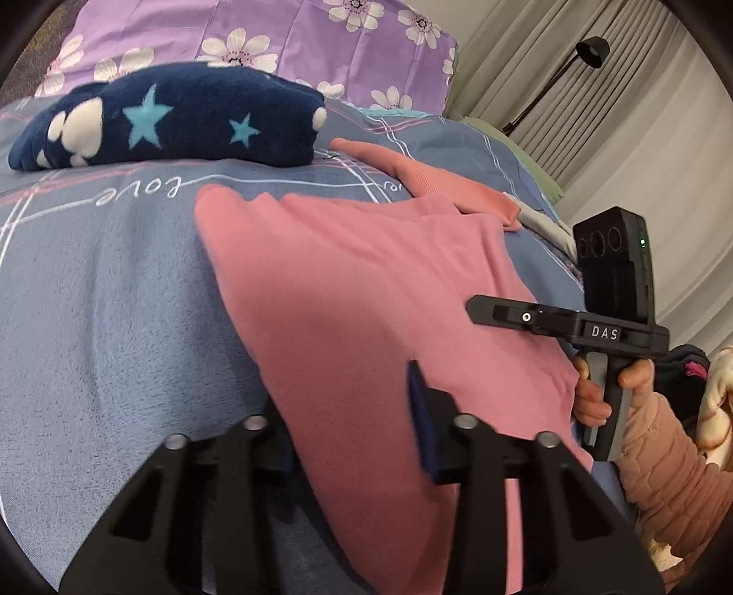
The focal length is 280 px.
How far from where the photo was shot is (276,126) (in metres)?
0.184

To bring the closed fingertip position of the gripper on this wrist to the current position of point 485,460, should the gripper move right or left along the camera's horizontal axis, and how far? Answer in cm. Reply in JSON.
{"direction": "right", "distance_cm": 3.4}

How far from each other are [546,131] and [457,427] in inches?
53.02

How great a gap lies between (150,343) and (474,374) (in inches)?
6.02

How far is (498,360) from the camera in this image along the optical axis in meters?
0.150

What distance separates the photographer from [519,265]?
0.963 ft

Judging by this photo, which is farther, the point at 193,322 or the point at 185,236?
the point at 185,236

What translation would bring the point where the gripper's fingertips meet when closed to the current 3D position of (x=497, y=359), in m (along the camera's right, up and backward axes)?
(0.080, -0.002, -0.020)

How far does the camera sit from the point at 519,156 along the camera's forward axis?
0.859 m

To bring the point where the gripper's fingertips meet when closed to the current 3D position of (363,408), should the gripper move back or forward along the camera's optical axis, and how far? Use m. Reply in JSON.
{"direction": "back", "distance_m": 0.035}

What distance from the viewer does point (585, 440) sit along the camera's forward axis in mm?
173

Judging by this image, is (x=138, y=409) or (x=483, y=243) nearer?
(x=138, y=409)

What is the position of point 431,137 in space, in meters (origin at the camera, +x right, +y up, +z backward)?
(0.176, 0.406, -0.618)

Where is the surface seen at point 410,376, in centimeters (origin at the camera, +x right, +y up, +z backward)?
(1.9, -3.2, -11.0)

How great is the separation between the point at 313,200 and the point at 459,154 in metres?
0.616

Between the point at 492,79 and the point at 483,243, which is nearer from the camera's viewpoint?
the point at 483,243

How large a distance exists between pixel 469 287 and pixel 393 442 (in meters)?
0.124

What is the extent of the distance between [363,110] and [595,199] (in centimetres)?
97.3

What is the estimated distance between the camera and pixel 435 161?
23.16 inches

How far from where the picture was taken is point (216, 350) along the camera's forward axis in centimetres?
10.0

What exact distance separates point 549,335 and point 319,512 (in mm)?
157

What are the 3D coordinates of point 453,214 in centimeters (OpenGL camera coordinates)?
(7.7, 7.0, -22.3)

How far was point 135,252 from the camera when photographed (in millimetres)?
108

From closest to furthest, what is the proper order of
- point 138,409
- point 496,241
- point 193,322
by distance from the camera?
point 138,409 < point 193,322 < point 496,241

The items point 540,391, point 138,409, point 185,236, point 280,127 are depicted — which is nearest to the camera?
point 138,409

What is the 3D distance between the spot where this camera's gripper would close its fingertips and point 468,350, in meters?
0.060

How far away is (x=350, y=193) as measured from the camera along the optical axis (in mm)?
228
